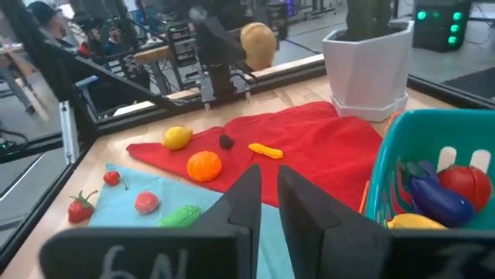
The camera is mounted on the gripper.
- Is a leftward move in the image the correct choice for getting from the purple eggplant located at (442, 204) to the lemon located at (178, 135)?
- Yes
- A shout from the camera bounces off each object. Which of the lemon or the purple eggplant sends its echo back slower?
- The lemon
- If a tool must reach the purple eggplant from the side not facing the lemon, is that right or left, from the camera's view?
- Right
